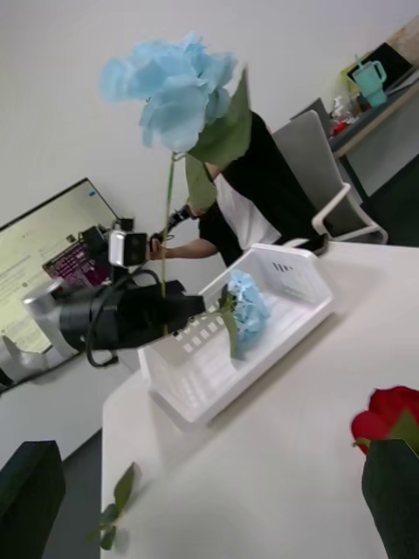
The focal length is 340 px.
| the spot at [101, 60] distance to camera (metres) | 2.0 |
| depth at the spot at [126, 17] (metres) | 2.0 |
| the spot at [126, 17] ↔ the spot at [289, 63] distance (metres) | 1.1 |
| the spot at [182, 31] depth value (metres) | 2.1 |
| depth reading for the spot at [198, 357] (metres) | 0.8 |
| lens-to-spot at [353, 349] distance (metres) | 0.5 |
| proximity winner the spot at [289, 63] vs the spot at [295, 201] | spot at [295, 201] |
